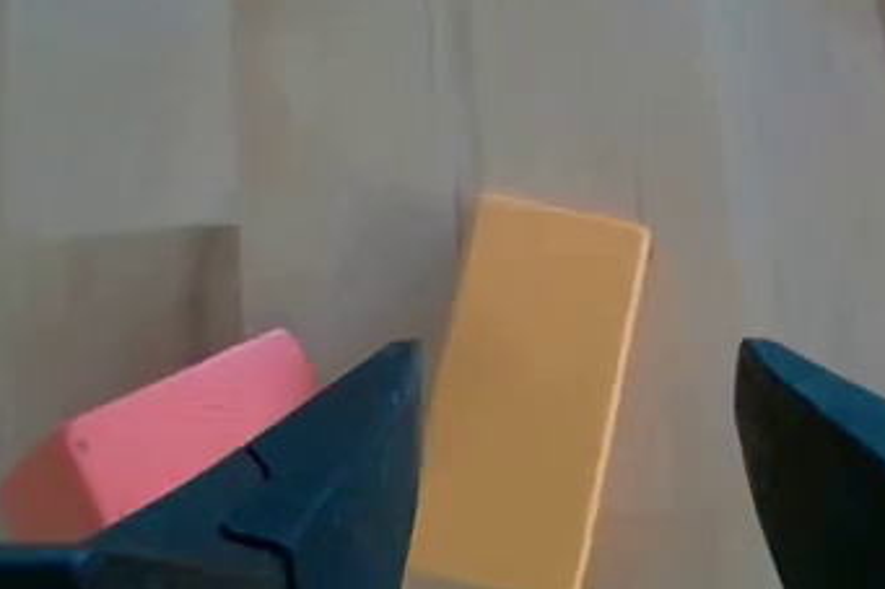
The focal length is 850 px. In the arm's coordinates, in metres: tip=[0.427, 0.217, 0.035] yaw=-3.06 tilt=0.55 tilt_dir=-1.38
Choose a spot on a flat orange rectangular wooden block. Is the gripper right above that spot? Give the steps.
Flat orange rectangular wooden block: at (535, 434)
Spot straight below the gripper: (587, 376)
Gap right in the image ≈ -0.009 m
Gap up in the image ≈ -0.009 m
Image right, in the arm's axes = (cos(yaw), sin(yaw)) = (cos(-3.06), sin(-3.06)) = (-0.997, -0.082)
Image up, in the arm's axes = (-sin(yaw), cos(yaw)) = (0.082, -0.997)
Move = gap right · image right + gap up · image up = -0.009 · (-0.997, -0.082) + (-0.009) · (0.082, -0.997) = (0.008, 0.010) m
New position = tip + move = (0.427, 0.217) + (0.008, 0.010) = (0.435, 0.227) m
Length of the move = √(0.008² + 0.010²) = 0.013 m
Lined up (within 0.02 m)? 0.013 < 0.02, so yes
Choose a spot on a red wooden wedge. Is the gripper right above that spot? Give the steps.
Red wooden wedge: at (162, 463)
Spot straight below the gripper: (587, 376)
Gap right in the image ≈ -0.064 m
Gap up in the image ≈ -0.014 m
Image right, in the arm's axes = (cos(yaw), sin(yaw)) = (cos(-3.06), sin(-3.06)) = (-0.997, -0.082)
Image up, in the arm's axes = (-sin(yaw), cos(yaw)) = (0.082, -0.997)
Move = gap right · image right + gap up · image up = -0.064 · (-0.997, -0.082) + (-0.014) · (0.082, -0.997) = (0.063, 0.019) m
New position = tip + move = (0.427, 0.217) + (0.063, 0.019) = (0.490, 0.236) m
Length of the move = √(0.063² + 0.019²) = 0.066 m
Lined up (within 0.02 m)? 0.066 ≥ 0.02, so no
